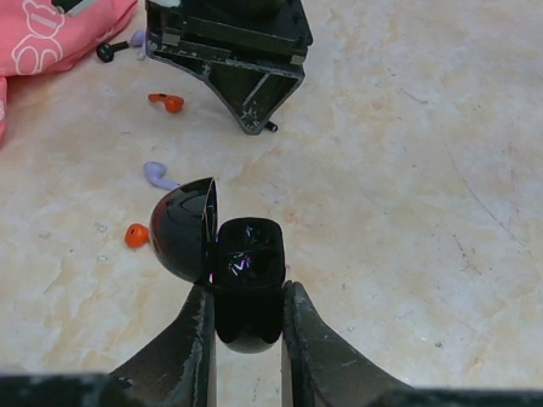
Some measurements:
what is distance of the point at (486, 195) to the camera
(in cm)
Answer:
34.4 cm
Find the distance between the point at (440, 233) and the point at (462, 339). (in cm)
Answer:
7.6 cm
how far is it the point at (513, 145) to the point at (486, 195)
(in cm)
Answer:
5.9 cm
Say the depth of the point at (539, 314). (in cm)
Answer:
29.0 cm
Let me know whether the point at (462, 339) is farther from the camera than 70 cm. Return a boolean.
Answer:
false
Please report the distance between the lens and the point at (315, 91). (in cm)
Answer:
40.8 cm
